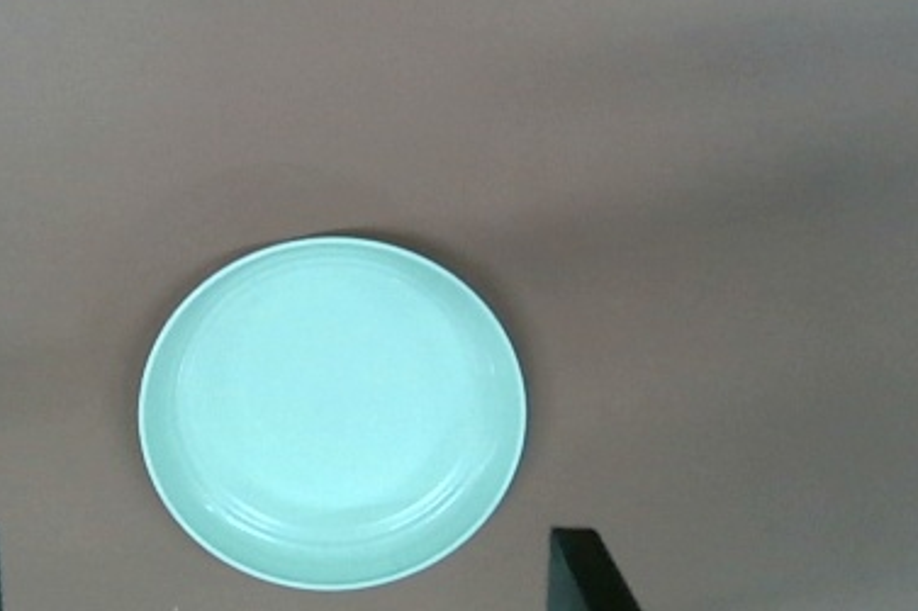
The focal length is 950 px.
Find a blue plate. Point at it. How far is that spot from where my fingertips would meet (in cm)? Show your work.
Where the fingertips would meet: at (282, 549), depth ~ 16.4 cm
Blue plate: at (334, 402), depth ~ 50.5 cm
Forward = object depth - fingertip depth = 50.5 - 16.4 = 34.1 cm
Right of the fingertips ~ 0.6 cm
Down from the fingertips ~ 4.6 cm
Total distance = sqrt(forward**2 + right**2 + down**2) = sqrt(34.1**2 + 0.6**2 + 4.6**2) = 34.4 cm
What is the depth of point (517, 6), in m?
0.457
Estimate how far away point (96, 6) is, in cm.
45.4
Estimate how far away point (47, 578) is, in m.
0.534
